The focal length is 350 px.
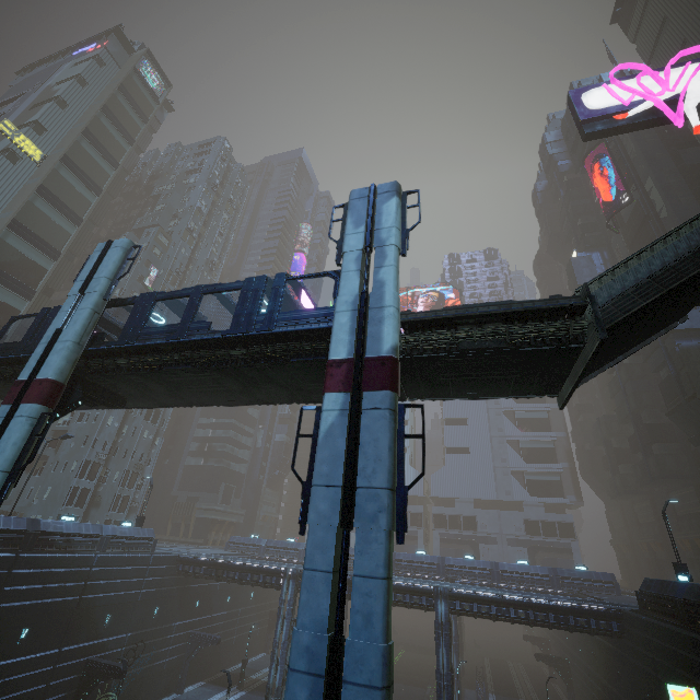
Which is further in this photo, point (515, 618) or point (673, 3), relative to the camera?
point (673, 3)

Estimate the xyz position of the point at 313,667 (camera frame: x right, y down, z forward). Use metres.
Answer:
(-0.75, 6.46, 7.12)

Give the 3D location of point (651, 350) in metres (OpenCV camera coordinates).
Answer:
(35.03, 0.06, 40.69)

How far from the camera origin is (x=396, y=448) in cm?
917

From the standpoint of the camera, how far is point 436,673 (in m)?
26.3

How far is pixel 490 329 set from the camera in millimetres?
11109

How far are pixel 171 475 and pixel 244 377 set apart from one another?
63.5 m

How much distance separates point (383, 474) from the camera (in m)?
8.59

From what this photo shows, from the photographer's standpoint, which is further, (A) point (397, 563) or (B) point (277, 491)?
(B) point (277, 491)

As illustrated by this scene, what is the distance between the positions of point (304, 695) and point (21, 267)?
168ft

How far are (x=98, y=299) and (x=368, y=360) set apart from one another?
45.9ft

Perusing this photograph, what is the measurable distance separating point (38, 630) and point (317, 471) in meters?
30.9

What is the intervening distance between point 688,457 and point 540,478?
2773cm

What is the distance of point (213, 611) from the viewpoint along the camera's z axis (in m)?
41.2

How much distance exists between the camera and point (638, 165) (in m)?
47.7

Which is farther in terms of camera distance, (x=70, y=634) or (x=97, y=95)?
(x=97, y=95)

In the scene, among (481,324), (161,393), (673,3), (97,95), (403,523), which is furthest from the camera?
(97,95)

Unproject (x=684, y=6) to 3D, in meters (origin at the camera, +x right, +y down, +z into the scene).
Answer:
(35.05, -36.09, 36.72)

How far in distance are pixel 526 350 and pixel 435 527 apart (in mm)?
65692

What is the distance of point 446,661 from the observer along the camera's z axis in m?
26.5

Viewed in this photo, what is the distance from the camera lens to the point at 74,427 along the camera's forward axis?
44375 mm

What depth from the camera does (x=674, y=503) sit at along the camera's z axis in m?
44.2

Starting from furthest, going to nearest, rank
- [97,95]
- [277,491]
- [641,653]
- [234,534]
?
[277,491] → [234,534] → [97,95] → [641,653]
